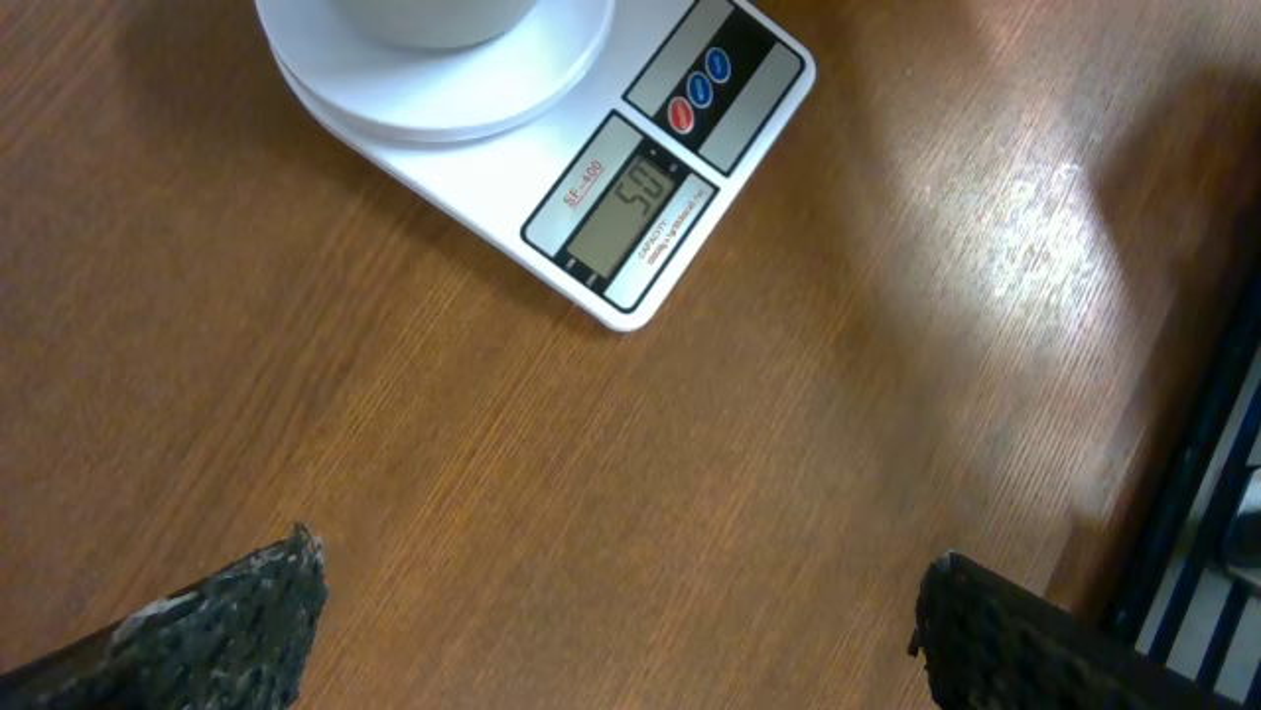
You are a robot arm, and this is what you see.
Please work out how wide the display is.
approx. 0.8 inches
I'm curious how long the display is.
approx. 2.0 inches
